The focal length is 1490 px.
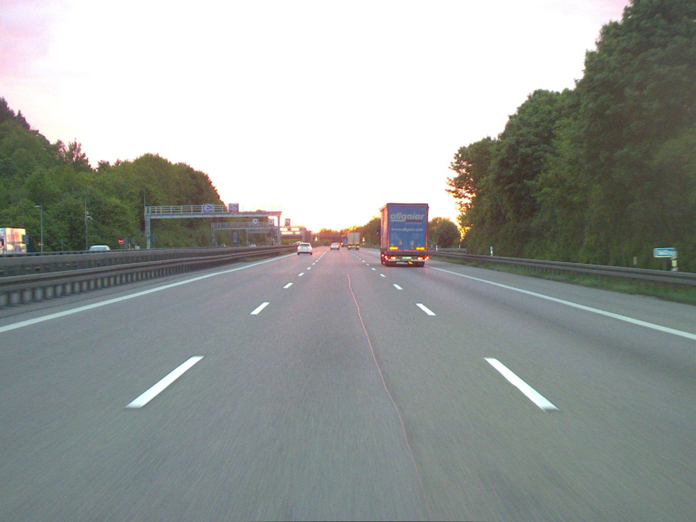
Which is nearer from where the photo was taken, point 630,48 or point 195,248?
point 630,48

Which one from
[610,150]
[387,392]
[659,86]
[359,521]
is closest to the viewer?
[359,521]

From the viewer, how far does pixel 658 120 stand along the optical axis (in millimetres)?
60862

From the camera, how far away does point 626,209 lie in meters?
72.2

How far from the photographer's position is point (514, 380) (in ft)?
54.7

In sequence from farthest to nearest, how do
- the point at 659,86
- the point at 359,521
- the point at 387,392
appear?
the point at 659,86, the point at 387,392, the point at 359,521

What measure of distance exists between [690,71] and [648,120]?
299cm

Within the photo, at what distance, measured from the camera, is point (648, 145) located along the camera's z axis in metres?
61.8

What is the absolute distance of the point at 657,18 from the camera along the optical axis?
62.6 meters

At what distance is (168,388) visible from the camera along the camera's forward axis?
50.5 feet

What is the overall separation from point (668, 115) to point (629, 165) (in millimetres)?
4324

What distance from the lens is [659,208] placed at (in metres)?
62.4

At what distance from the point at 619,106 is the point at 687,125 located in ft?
17.3

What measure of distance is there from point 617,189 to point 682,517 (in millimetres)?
65482

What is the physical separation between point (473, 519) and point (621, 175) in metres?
59.1

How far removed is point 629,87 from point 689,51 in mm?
3056

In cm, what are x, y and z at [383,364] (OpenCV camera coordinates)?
(44, 128, 1863)

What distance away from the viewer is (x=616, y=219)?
7566 cm

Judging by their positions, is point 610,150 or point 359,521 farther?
point 610,150

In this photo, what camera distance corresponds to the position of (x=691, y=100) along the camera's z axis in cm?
5997

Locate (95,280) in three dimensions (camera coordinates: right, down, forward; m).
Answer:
(-7.30, 0.57, 43.15)

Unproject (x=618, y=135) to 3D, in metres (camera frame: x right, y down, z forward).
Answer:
(11.59, -5.33, 63.76)

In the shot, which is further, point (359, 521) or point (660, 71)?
point (660, 71)
